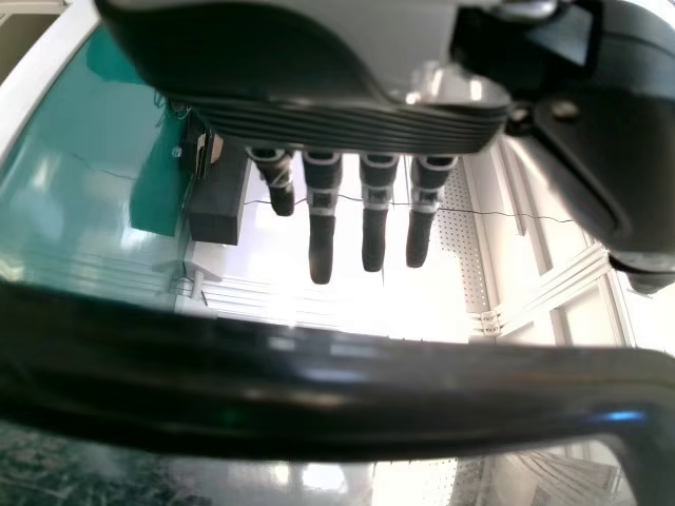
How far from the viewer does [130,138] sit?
1.197 feet

